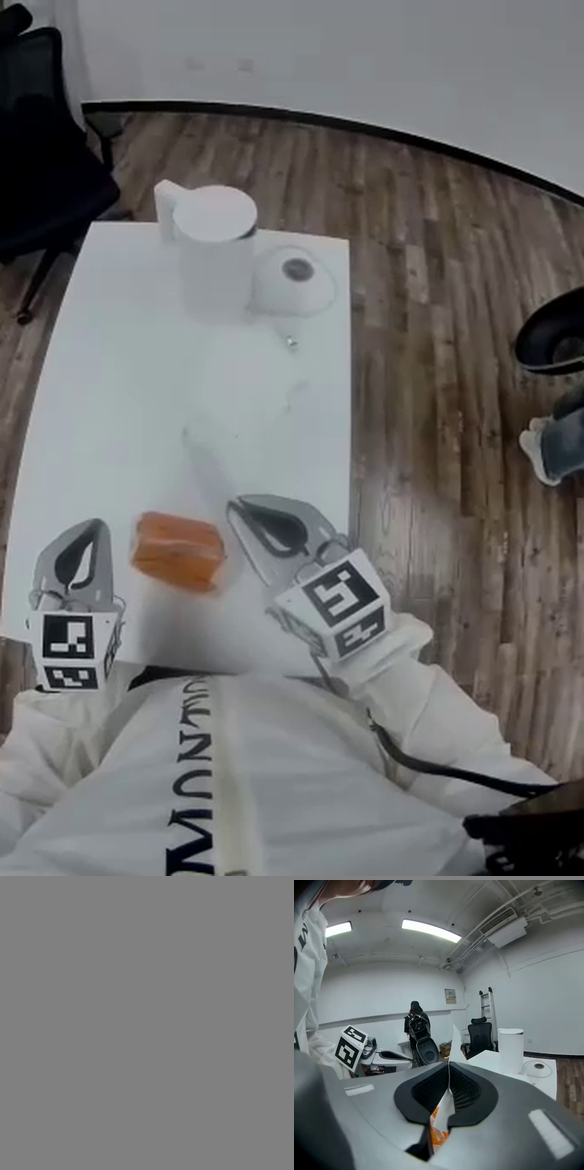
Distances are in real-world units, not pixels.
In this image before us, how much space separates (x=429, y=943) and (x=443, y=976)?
1139 mm

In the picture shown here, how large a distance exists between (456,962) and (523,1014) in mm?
2520

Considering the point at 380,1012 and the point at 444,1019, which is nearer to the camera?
the point at 380,1012

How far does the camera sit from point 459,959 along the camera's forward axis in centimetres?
219.5

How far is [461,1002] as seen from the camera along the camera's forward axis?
296.9cm

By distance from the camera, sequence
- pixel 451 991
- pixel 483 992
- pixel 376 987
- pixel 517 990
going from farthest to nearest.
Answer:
1. pixel 451 991
2. pixel 483 992
3. pixel 376 987
4. pixel 517 990

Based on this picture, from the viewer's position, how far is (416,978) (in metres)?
2.35

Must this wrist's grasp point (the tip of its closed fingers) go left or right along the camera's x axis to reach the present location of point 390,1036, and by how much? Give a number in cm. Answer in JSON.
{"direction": "left", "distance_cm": 130.5}

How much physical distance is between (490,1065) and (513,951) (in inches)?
101.01

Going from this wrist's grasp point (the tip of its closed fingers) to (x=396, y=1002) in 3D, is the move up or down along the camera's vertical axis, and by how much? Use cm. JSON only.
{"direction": "up", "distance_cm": 65.0}

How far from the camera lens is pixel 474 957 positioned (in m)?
2.17

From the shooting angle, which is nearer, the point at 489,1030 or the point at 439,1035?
the point at 489,1030

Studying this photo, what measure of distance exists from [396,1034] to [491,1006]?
265.2 centimetres

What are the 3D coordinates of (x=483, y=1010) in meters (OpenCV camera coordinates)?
(1.320, -0.431, 2.306)

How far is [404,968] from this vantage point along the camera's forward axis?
220.1 cm

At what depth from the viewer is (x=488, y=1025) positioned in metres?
1.53

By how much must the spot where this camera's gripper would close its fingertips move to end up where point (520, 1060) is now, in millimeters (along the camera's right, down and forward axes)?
(392, 137, 191)

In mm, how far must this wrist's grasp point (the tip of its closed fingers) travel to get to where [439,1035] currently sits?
2610

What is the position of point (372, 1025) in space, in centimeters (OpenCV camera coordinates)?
(-174.2, 3.4, 198.7)

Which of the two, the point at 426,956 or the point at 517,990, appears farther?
the point at 426,956

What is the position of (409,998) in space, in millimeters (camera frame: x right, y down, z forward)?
(-841, -726, 2301)

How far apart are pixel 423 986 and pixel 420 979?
0.26m

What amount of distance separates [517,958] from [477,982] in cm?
137.1

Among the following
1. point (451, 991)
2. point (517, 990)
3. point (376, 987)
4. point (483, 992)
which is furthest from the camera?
point (451, 991)

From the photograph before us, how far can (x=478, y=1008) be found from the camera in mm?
2517

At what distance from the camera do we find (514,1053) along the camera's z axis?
317 mm

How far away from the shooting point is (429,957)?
2053 millimetres
